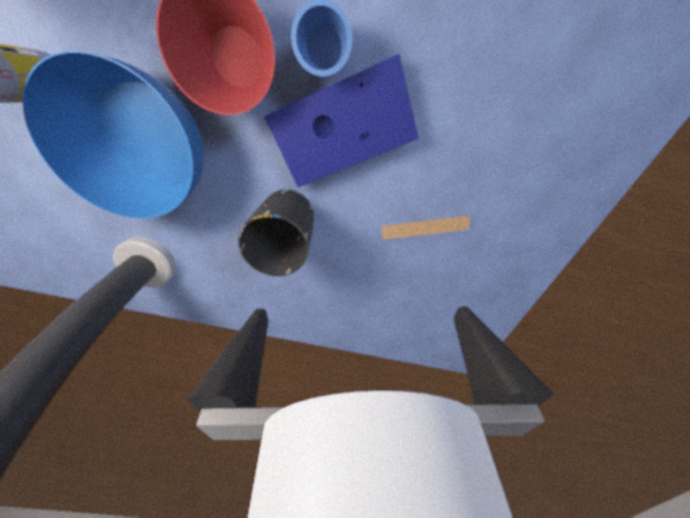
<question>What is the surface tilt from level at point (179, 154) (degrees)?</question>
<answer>0 degrees</answer>
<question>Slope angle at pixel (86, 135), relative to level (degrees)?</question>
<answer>59 degrees</answer>
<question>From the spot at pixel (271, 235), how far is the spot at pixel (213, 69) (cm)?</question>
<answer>22 cm</answer>
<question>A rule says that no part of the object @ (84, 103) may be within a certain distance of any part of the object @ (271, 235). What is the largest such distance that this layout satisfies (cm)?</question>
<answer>8 cm</answer>
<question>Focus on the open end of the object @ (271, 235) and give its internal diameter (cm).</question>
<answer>8 cm</answer>
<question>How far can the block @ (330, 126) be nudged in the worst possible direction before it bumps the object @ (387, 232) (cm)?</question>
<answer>11 cm</answer>
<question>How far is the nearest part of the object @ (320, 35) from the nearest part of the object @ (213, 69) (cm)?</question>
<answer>2 cm</answer>
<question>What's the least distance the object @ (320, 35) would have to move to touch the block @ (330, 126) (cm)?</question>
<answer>1 cm</answer>
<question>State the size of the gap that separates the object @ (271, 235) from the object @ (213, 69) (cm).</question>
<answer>10 cm</answer>
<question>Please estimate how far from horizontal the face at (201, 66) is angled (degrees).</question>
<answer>64 degrees</answer>
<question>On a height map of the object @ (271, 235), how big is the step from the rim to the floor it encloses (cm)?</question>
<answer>11 cm</answer>
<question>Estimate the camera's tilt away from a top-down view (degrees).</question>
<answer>31 degrees</answer>
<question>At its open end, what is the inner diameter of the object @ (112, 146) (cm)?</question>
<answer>17 cm</answer>
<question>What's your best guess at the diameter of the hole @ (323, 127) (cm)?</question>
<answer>3 cm</answer>
